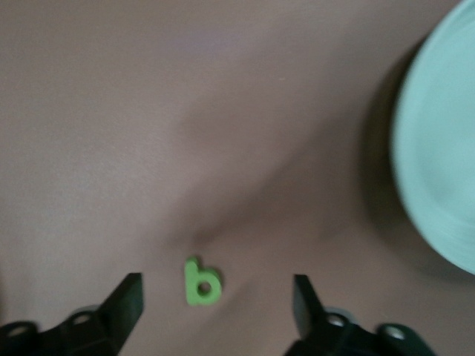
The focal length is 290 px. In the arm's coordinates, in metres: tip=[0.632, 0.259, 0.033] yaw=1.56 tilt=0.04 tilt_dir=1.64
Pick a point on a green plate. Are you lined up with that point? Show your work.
Green plate: pixel (445, 170)
Going straight down, the gripper lands at: (221, 256)
Offset right in the image ≈ 0.157 m
Offset up in the image ≈ 0.059 m
Image right, in the arm's axes = (cos(yaw), sin(yaw)) = (cos(1.56), sin(1.56)) = (0.011, 1.000)
Image up, in the arm's axes = (-sin(yaw), cos(yaw)) = (-1.000, 0.011)
Move = offset right * image right + offset up * image up = 0.157 * (0.011, 1.000) + 0.059 * (-1.000, 0.011) = (-0.057, 0.158) m
New position = tip + move = (0.632, 0.259) + (-0.057, 0.158) = (0.575, 0.417) m
Distance to move = sqrt((-0.057)^2 + 0.158^2) = 0.168 m
Lined up (within 0.02 m)? 0.168 >= 0.02, so no
